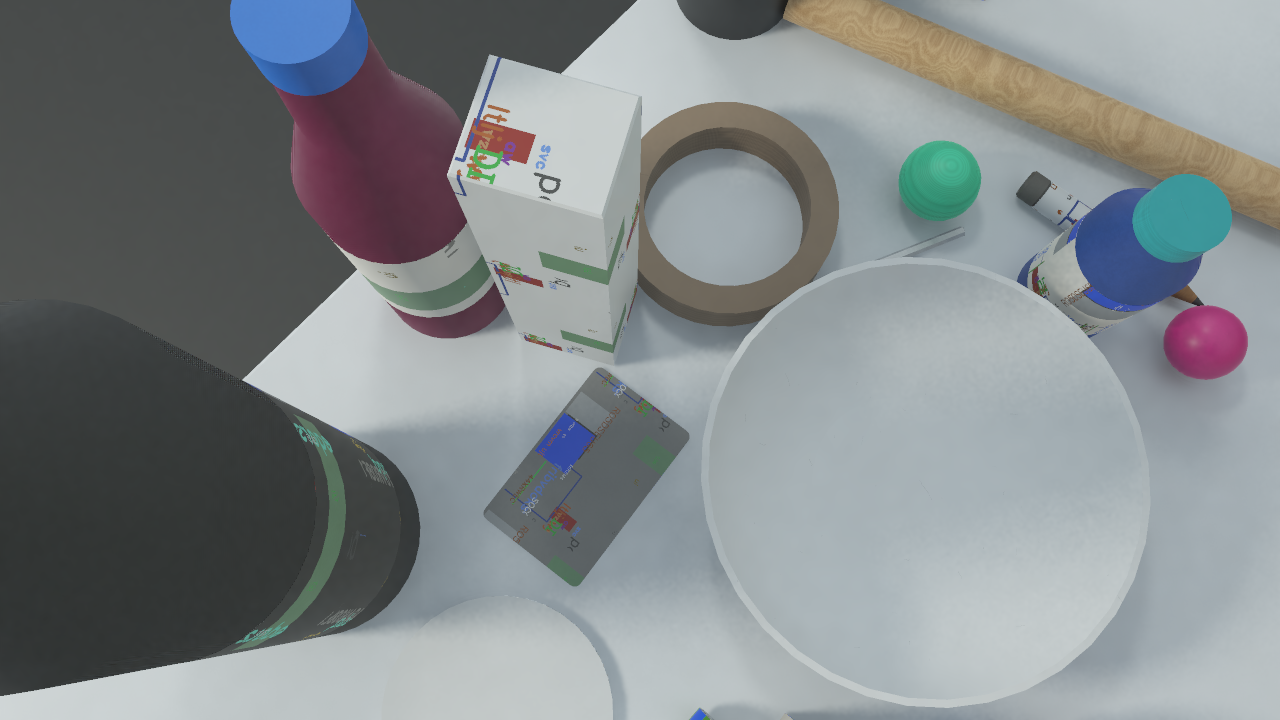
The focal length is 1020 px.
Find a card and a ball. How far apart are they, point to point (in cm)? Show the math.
Card: pixel (586, 476), depth ≈ 46.1 cm
Ball: pixel (939, 180), depth ≈ 45.6 cm
Gap across the image ≈ 20.6 cm
Depth gap = 46.1 - 45.6 = 0.5 cm
Straight-line distance = sqrt(gap across the image^2 + depth gap^2) = sqrt(20.6^2 + 0.5^2) = 20.6 cm
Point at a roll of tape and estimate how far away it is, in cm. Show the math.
Location: (771, 148)
Opposite edges: (736, 325), (741, 103)
Span in pixels = sqrt((741 - 736)^2 + (325 - 103)^2) = 222 px
Real span ≈ 10.4 cm
Depth = focal length * real span / span in pixels = 1020 * 10.4 / 222 = 47.8 cm
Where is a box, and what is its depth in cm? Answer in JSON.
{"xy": [555, 202], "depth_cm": 27.9}
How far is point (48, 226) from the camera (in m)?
1.125
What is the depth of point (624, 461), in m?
0.463
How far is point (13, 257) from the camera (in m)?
1.117
